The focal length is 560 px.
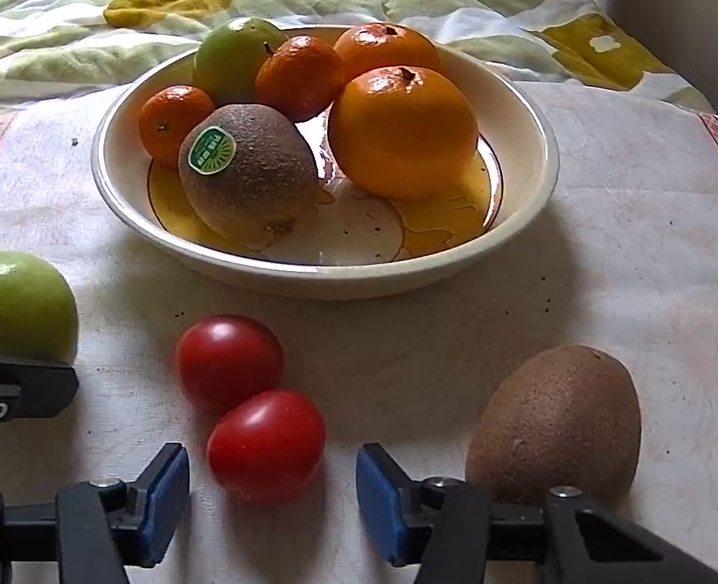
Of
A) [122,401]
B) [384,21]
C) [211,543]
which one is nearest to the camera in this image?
[211,543]

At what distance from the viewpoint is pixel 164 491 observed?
10.7cm

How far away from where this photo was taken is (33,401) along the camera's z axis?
13.9cm

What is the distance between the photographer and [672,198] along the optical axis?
27.2cm

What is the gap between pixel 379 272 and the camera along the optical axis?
0.567ft

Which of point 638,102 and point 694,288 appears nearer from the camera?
point 694,288

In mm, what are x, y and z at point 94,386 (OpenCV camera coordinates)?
(-90, 32, 179)

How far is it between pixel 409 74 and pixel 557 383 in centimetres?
13.1

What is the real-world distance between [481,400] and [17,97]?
2.555 ft

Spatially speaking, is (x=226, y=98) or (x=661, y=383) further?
(x=226, y=98)

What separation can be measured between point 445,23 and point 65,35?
0.599m

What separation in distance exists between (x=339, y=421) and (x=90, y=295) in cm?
11.1

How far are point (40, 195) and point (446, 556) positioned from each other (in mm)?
258

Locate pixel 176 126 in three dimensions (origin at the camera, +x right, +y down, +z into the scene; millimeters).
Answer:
(-77, -73, 230)

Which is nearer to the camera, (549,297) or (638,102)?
(549,297)

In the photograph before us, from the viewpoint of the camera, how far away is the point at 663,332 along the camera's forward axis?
0.690ft

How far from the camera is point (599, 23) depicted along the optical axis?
0.823 meters

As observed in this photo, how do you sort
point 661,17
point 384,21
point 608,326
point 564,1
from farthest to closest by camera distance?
point 661,17
point 564,1
point 384,21
point 608,326

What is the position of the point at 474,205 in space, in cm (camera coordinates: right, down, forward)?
(5.1, -3.8, 24.3)

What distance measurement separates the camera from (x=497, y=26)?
74.4cm

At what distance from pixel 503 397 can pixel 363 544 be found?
0.057 meters

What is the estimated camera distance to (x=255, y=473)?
0.420 feet

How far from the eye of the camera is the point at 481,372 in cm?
19.3
